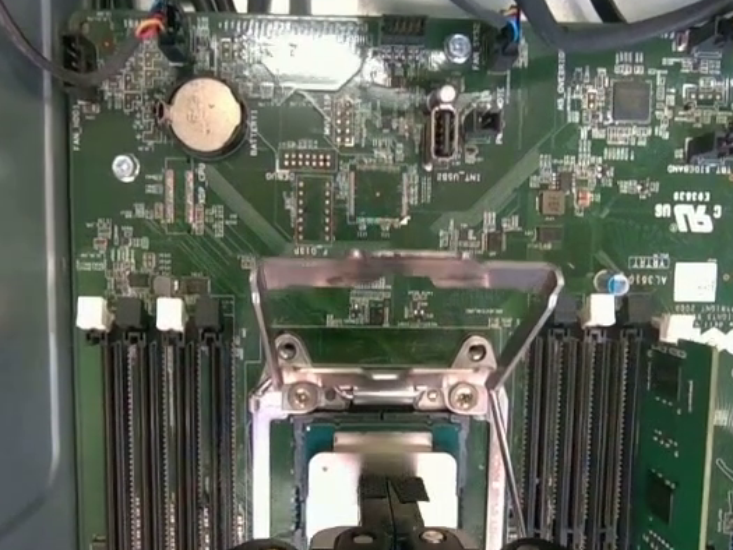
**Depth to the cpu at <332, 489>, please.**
0.157 m

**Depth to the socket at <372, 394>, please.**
0.161 m

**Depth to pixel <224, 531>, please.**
0.164 m

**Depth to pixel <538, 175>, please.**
0.166 m

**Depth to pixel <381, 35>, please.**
0.161 m

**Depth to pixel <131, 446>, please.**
0.161 m

